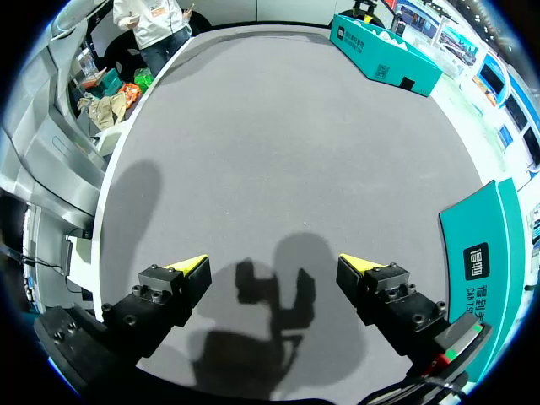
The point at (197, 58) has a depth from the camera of 43 cm.
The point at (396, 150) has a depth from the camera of 27 cm.
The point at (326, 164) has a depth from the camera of 25 cm.
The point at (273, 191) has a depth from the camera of 24 cm.
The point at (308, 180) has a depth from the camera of 24 cm.
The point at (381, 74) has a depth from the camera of 35 cm.
